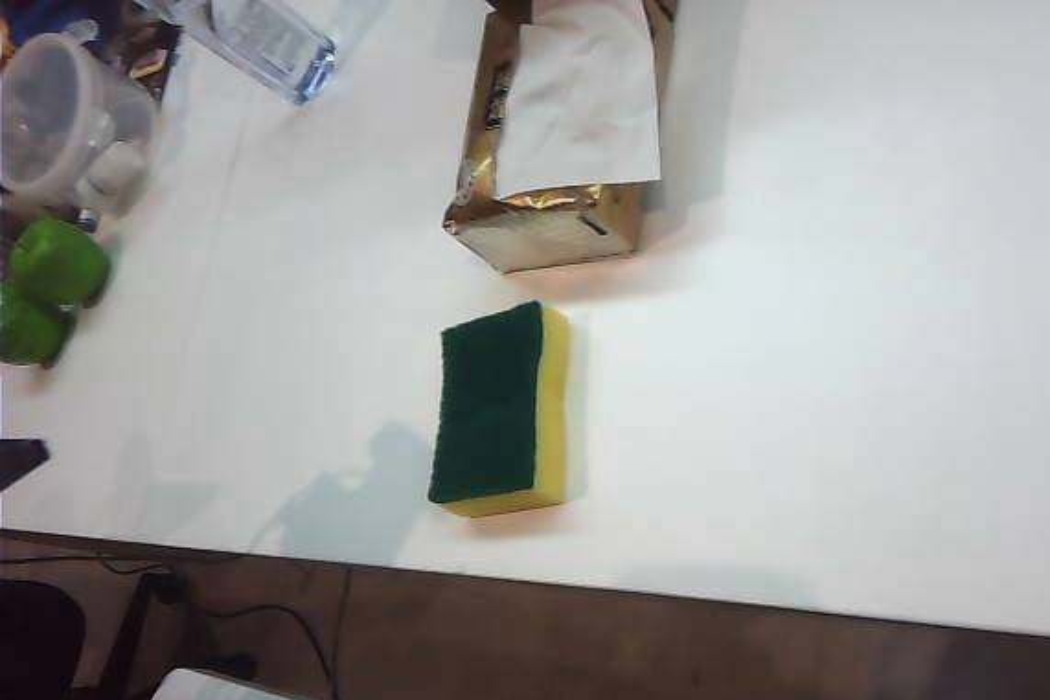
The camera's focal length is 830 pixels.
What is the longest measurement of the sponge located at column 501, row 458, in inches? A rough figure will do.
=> 4 inches.
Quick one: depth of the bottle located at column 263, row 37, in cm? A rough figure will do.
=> 65 centimetres.
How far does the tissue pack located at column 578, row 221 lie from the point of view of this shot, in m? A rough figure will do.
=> 0.42 metres.
